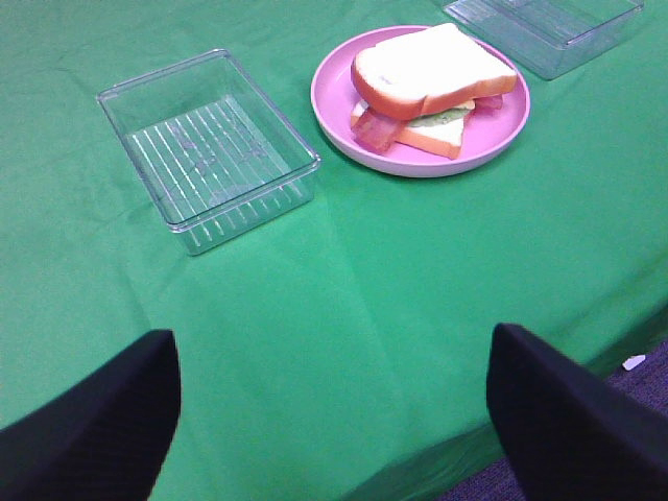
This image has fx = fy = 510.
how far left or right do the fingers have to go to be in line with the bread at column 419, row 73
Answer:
8.6 cm right
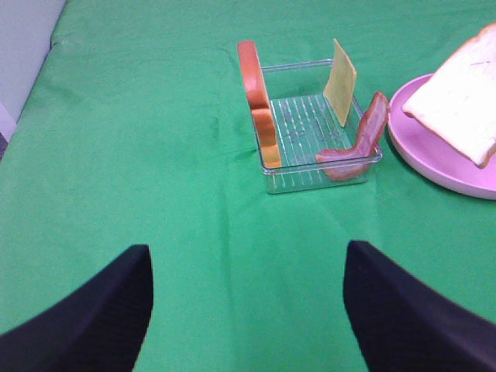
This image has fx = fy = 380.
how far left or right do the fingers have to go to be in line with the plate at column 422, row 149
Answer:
22.1 cm right
